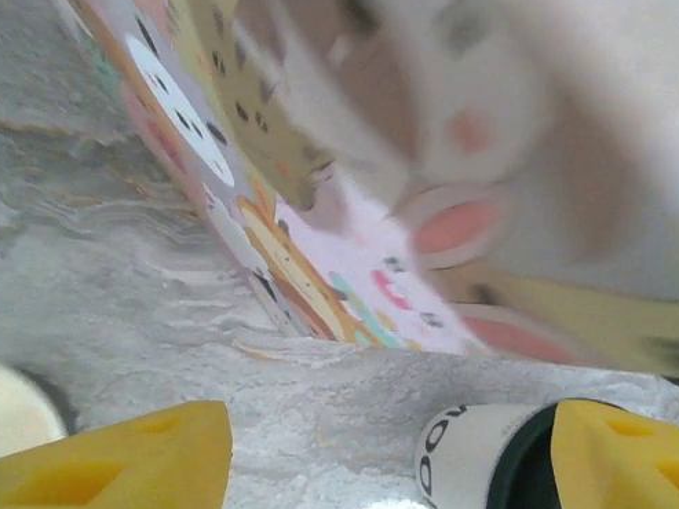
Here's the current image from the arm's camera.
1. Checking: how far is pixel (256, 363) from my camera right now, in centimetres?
About 29.1 centimetres.
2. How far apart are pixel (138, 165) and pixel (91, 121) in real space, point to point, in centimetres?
About 3.2 centimetres.
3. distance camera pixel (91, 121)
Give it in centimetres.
About 28.5 centimetres.
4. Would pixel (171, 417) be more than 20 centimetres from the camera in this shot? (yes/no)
No.
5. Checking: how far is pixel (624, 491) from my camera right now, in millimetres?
About 65 millimetres.
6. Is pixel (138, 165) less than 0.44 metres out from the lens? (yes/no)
Yes.
